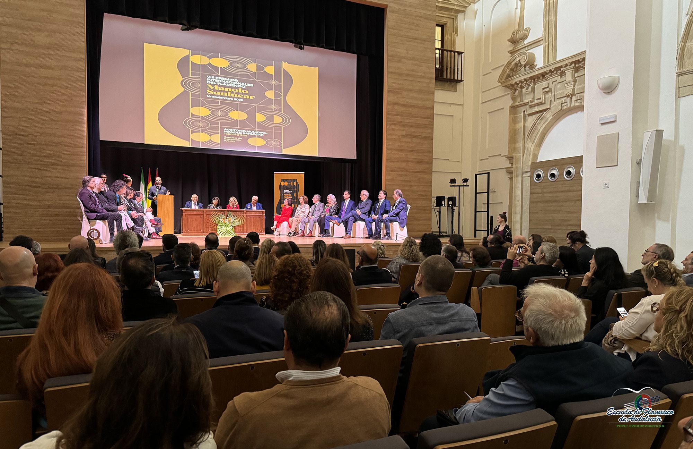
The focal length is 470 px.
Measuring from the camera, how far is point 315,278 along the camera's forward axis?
2191mm

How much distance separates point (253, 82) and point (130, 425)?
942 cm

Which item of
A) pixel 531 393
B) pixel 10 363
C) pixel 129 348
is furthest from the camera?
pixel 10 363

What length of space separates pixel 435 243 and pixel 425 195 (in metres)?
6.27

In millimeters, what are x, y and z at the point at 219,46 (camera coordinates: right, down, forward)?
(-2519, -3513, 9219)

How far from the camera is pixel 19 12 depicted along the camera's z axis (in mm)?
7324

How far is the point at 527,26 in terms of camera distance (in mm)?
10570

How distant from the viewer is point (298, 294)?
7.57ft

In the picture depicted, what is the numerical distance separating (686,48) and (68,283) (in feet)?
22.3

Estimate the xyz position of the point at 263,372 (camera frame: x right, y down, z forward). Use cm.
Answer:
(-26, 46, 146)

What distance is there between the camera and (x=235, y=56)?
9.37 m

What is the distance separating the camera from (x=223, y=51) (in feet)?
30.4

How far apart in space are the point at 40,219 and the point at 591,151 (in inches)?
325

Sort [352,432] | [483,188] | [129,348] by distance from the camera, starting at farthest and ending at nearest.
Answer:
[483,188]
[352,432]
[129,348]

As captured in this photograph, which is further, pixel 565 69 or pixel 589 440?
pixel 565 69

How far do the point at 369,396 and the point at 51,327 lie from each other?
0.93m

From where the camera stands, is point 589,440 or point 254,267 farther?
point 254,267

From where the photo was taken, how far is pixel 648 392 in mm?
1188

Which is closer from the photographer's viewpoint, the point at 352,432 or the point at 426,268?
the point at 352,432

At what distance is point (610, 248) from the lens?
311 cm

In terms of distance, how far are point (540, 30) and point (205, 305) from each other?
33.8 ft

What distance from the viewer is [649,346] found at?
5.22ft

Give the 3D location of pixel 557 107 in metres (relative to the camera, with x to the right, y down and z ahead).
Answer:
(4.41, -2.45, 9.73)
